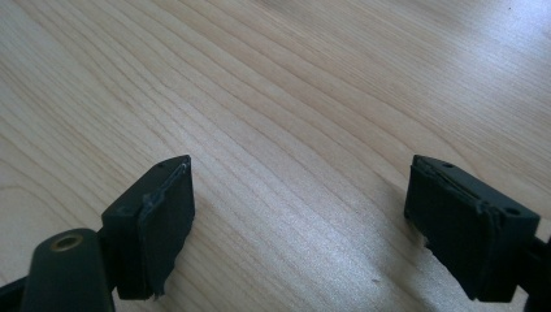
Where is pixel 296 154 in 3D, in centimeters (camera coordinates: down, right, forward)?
(-0.1, 0.9, 11.5)

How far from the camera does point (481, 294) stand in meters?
0.063

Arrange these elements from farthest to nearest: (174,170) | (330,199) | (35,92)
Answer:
1. (35,92)
2. (330,199)
3. (174,170)

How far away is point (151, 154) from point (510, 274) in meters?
0.118

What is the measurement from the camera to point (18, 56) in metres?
0.145

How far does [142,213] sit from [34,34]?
0.521 ft

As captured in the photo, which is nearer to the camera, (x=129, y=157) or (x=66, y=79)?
(x=129, y=157)

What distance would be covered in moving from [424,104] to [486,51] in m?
0.053

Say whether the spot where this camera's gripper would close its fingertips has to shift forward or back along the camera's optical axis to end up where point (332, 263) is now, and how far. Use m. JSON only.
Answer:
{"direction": "back", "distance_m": 0.018}

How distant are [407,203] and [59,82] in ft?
0.540

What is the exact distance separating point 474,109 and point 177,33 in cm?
15.1

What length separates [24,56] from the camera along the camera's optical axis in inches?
5.69

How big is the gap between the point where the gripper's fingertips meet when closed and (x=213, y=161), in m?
0.034

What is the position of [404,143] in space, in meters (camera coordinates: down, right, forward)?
(-0.005, 0.054, 0.117)

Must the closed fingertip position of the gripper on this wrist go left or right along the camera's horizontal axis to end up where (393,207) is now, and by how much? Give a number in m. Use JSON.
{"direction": "right", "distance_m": 0.035}

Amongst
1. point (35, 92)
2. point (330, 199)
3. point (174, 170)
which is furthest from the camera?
point (35, 92)

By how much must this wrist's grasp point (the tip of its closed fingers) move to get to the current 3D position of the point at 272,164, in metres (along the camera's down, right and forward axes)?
(-0.005, -0.010, 0.000)

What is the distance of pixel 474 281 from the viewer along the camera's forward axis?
6.4 centimetres

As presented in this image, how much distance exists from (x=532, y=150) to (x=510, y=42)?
6.7 centimetres

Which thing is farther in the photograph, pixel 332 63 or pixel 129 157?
pixel 332 63

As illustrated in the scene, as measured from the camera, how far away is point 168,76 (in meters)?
0.136

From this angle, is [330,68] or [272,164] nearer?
[272,164]

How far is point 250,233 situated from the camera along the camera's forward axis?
0.327 ft

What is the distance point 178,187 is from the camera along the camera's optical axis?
0.259ft

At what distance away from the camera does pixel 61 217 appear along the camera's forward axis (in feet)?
0.339

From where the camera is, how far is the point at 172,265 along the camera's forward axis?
0.242 ft

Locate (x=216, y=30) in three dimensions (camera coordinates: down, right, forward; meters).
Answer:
(-0.068, -0.031, 0.152)
